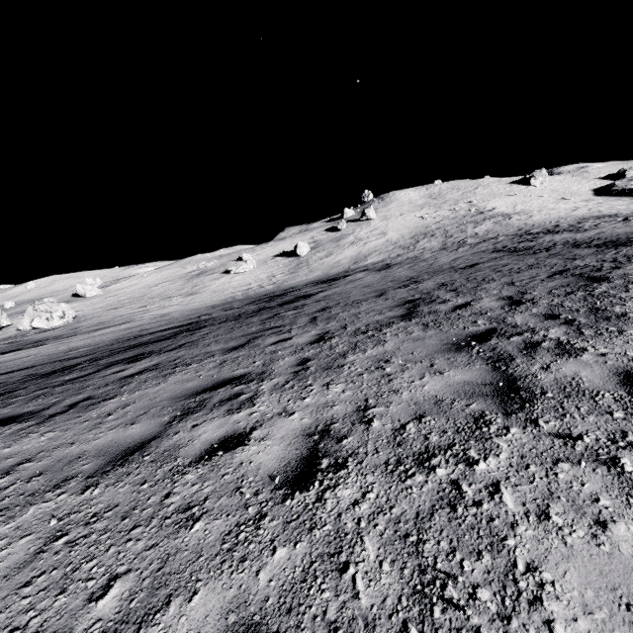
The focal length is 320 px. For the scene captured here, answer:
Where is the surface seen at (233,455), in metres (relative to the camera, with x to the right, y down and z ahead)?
(-0.81, 1.36, 3.10)

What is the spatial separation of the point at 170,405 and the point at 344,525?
349 centimetres

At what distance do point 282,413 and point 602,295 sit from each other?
612 cm

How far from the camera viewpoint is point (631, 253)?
9.02 meters

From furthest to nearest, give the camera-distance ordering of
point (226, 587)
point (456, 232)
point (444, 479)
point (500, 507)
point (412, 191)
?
1. point (412, 191)
2. point (456, 232)
3. point (444, 479)
4. point (500, 507)
5. point (226, 587)

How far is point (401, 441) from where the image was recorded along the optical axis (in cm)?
283

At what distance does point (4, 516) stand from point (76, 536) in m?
1.02

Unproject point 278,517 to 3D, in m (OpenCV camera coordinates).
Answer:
(-0.27, 1.44, 2.26)

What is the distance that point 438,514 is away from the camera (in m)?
2.04

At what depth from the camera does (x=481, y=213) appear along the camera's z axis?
4778 cm

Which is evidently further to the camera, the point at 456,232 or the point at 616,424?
the point at 456,232

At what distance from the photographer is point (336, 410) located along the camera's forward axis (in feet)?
11.7

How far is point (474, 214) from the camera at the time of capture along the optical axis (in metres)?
48.1

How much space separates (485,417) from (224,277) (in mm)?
43474

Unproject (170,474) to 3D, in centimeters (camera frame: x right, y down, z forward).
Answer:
(-138, 149, 299)

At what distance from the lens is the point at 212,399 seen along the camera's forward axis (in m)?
4.59

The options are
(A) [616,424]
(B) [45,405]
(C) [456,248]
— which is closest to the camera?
(A) [616,424]

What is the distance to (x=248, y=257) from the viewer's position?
168 feet

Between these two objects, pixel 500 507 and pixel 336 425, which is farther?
pixel 336 425

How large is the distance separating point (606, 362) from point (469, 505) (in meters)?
2.64

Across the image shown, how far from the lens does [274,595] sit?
1.75 meters

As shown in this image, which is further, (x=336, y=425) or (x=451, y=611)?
(x=336, y=425)

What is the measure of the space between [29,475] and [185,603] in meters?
2.93
